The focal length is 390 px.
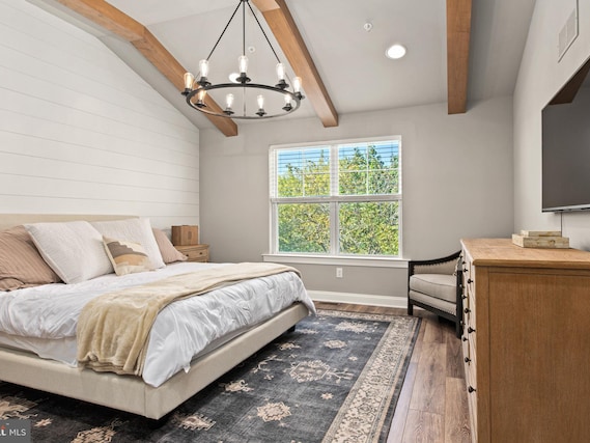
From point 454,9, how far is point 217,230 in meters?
3.94

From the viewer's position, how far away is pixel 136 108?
14.9 feet

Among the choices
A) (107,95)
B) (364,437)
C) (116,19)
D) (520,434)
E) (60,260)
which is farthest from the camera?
(107,95)

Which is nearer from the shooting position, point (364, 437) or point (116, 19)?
point (364, 437)

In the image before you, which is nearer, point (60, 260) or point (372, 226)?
point (60, 260)

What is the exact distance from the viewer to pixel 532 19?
3115mm

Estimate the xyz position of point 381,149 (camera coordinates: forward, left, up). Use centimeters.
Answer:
(482, -106, 88)

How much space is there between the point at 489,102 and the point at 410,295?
7.47ft

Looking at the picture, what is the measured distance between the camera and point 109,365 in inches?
79.2

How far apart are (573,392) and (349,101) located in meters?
3.86

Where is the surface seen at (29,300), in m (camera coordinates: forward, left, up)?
(2.35, 1.62, -0.48)

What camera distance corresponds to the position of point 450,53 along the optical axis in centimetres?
341

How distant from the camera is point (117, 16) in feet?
11.7

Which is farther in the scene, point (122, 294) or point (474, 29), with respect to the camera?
point (474, 29)

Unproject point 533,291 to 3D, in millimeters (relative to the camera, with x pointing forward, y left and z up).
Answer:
(1456, -887, -258)

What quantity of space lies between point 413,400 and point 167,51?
4.06m

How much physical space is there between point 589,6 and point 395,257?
323 cm

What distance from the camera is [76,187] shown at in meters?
3.84

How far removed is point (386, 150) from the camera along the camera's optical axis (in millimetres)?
4795

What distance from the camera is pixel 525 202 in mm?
3452

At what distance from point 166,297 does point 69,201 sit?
91.7 inches

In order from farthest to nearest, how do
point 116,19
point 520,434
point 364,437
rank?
point 116,19
point 364,437
point 520,434

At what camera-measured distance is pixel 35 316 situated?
224cm
